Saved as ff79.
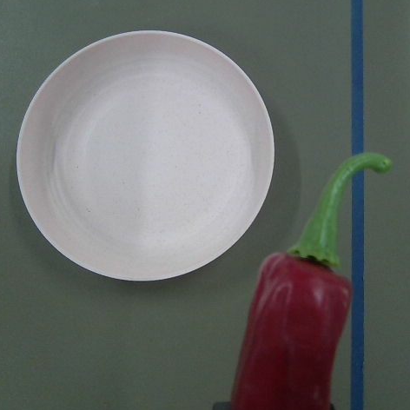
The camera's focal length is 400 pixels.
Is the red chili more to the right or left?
right

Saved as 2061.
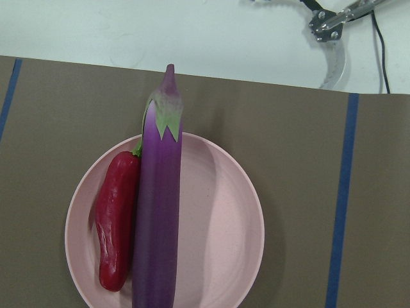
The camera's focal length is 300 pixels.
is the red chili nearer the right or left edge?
left

